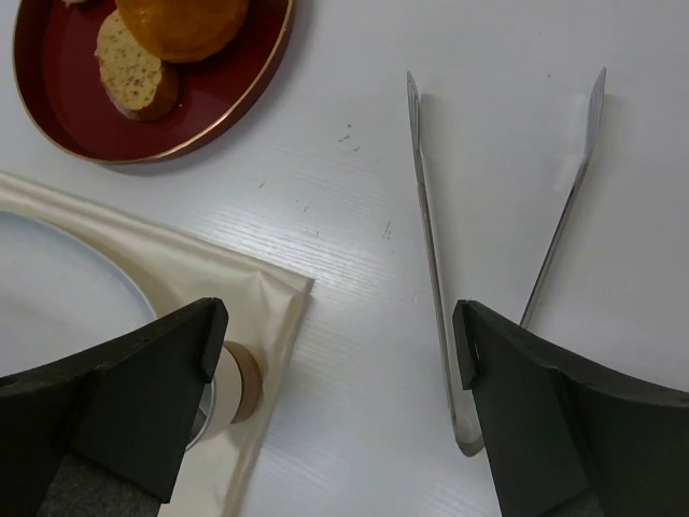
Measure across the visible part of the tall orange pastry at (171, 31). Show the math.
Physical span: about 8.7 cm
Opposite edges: (129, 31), (238, 31)
Span in the image = 238 - 129 = 109 px
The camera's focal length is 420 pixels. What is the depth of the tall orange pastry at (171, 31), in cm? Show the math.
Depth = focal length * physical span / span in the image = 420 * 8.7 / 109 = 33.5 cm
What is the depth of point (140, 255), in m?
0.370
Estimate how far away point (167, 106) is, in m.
0.385
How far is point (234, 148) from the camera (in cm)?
37.4
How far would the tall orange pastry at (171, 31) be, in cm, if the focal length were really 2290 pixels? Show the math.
Depth = focal length * physical span / span in the image = 2290 * 8.7 / 109 = 182.8 cm
